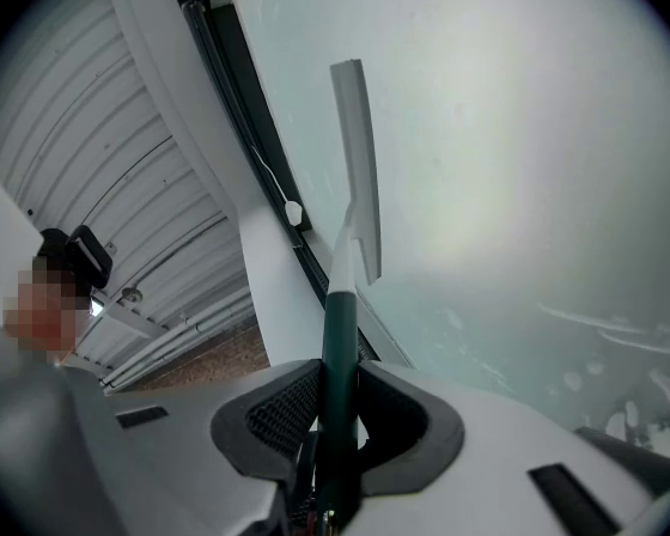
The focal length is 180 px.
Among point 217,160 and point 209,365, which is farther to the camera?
point 209,365

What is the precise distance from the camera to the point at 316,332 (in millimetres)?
554

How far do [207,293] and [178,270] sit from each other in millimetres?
442

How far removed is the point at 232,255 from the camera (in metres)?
1.733

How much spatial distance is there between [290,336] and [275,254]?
1.284 ft

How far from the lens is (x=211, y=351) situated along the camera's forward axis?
174.9 centimetres

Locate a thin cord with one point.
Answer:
[272,174]

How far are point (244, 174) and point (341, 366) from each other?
1.347 m

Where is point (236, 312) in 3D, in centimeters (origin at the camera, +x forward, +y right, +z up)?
(174.9, -104.3, -46.3)

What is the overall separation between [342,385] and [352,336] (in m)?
0.028

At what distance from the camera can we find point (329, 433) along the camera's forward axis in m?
0.076

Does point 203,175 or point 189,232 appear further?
point 189,232

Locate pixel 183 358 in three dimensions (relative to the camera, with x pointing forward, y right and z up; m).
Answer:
(1.734, -1.903, -1.097)

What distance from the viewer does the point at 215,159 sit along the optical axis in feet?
3.093

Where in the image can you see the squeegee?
(353,180)

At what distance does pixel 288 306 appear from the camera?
627mm

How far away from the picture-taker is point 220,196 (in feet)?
3.810

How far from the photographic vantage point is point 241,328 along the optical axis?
185.6 cm

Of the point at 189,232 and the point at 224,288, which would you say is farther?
the point at 224,288
